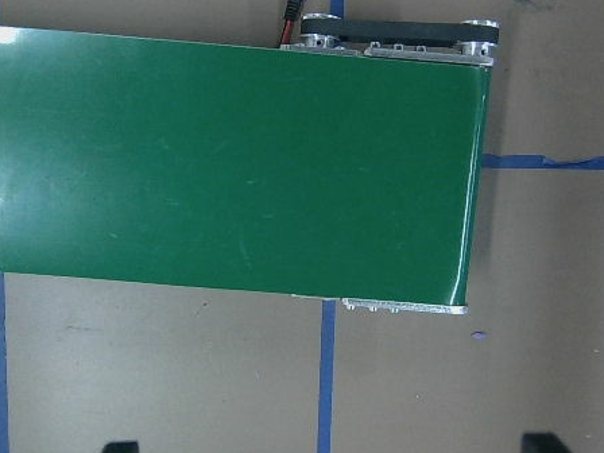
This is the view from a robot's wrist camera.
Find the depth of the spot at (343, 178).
15.3 inches.
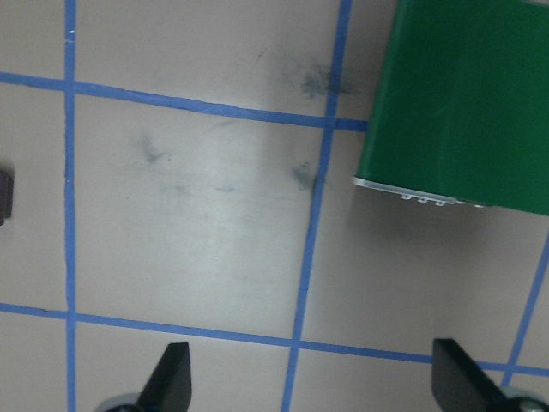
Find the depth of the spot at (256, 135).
14.9 inches.
